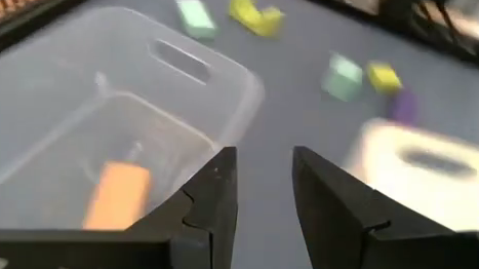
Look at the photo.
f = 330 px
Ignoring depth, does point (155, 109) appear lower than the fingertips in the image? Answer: No
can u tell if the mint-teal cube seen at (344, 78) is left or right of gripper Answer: Right
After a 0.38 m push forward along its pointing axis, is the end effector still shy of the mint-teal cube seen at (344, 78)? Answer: No
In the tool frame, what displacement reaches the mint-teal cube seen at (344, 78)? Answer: 0.108 m to the right, 0.036 m down and 0.250 m forward
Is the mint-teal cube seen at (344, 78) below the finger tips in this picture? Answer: No
